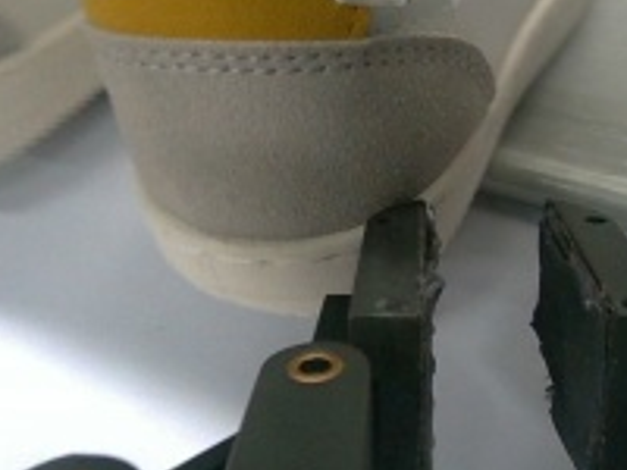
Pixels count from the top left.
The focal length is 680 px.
Seen from the camera, the spot at (x=352, y=468) lies at a depth of 55 mm.
The camera is separated from the spot at (x=277, y=117) by 108 mm.
Checking the spot at (x=308, y=130) against the spot at (x=456, y=258), the farther from the camera turns out to be the spot at (x=456, y=258).
